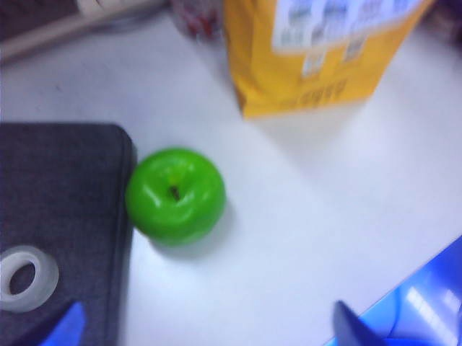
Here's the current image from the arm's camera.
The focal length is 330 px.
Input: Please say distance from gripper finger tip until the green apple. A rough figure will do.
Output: 6 inches away.
